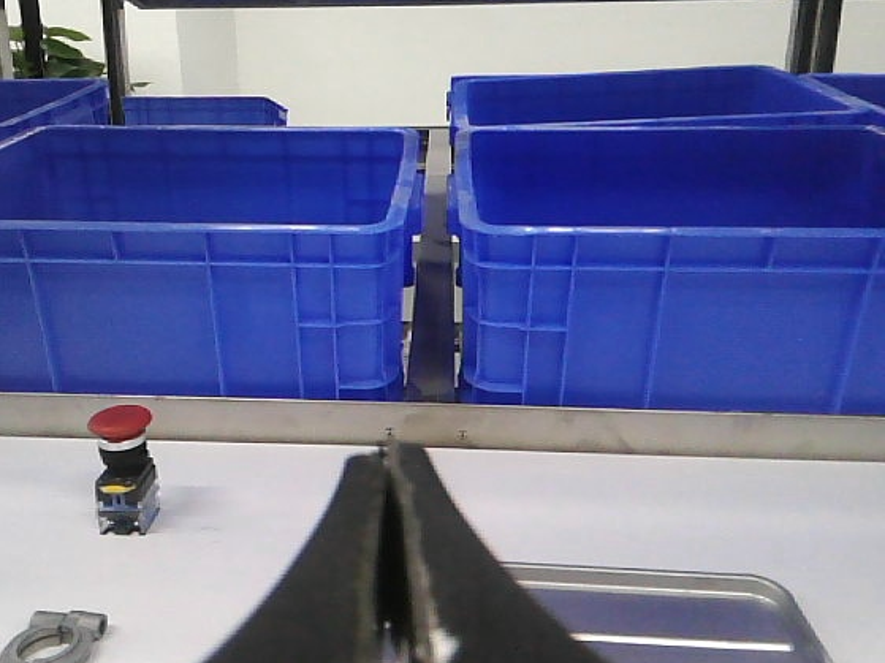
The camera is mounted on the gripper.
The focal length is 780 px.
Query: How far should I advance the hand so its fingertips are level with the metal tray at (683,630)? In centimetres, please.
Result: 22.4 cm
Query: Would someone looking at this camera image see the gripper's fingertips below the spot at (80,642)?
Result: no
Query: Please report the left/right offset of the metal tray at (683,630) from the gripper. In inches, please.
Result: right: 6.1 in
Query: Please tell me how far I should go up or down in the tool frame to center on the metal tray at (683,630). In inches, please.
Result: down: 9.2 in
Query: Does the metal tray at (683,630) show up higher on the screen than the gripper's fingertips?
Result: no
